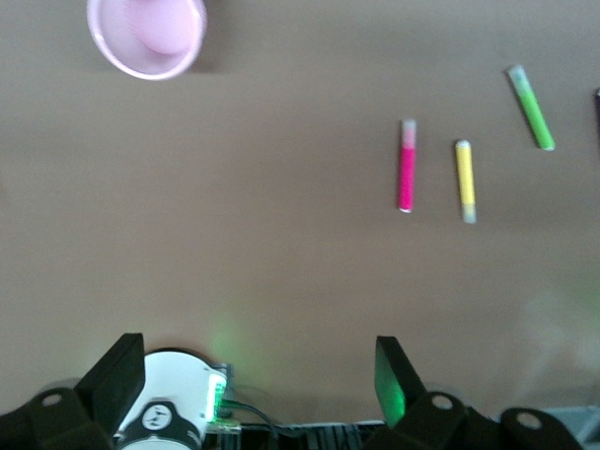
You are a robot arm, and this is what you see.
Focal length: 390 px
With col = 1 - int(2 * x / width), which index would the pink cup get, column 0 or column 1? column 1
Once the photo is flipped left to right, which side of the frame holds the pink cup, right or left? right
